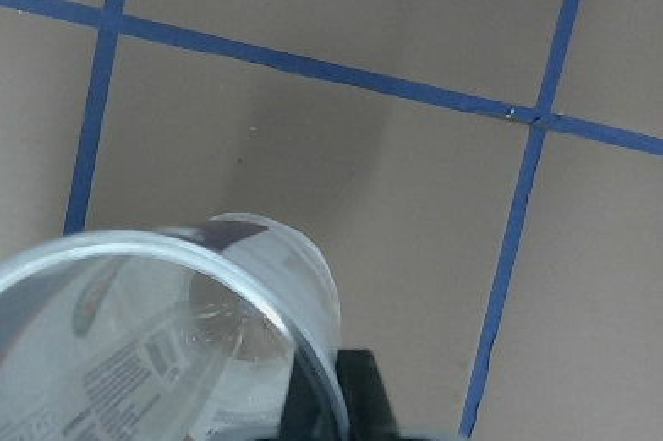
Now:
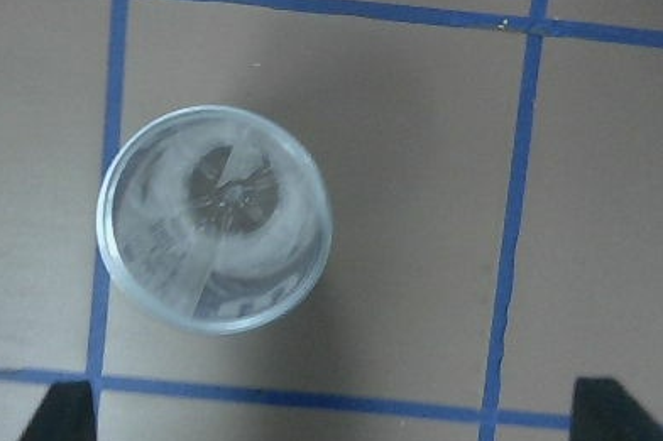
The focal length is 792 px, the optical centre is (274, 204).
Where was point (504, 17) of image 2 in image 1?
[512, 107]
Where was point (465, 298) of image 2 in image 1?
[441, 392]
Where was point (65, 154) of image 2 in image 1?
[24, 206]
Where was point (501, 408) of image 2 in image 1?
out of view
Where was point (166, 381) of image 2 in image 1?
out of view
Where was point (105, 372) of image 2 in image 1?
out of view
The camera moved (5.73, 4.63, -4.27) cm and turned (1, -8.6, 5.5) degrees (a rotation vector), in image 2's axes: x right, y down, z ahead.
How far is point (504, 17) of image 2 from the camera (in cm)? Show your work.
Match in image 1: (512, 107)
Lens distortion: small
With the camera's turn undone = (512, 107) rotated by (-1, 8.6, -5.5) degrees = (637, 86)
Disparity in x = 637 - 504 = 133 px
Pixels from centre = 637 - 274 = 363 px
Depth = (focal length · move right - pixels from centre · move ahead) / disparity = (792 · 5.73 - 363 · (-4.27)) / 133 = (4538.16 - (-1550.01)) / 133 = 6088.17 / 133 = 45.8 cm
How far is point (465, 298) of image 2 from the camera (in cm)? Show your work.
Match in image 1: (441, 392)
Lens distortion: small
With the camera's turn undone = (441, 392) rotated by (-1, 8.6, -5.5) degrees = (590, 392)
Disparity in x = 590 - 465 = 125 px
Pixels from centre = 590 - 274 = 316 px
Depth = (focal length · move right - pixels from centre · move ahead) / disparity = (792 · 5.73 - 316 · (-4.27)) / 125 = (4538.16 - (-1349.32)) / 125 = 5887.48 / 125 = 47.1 cm
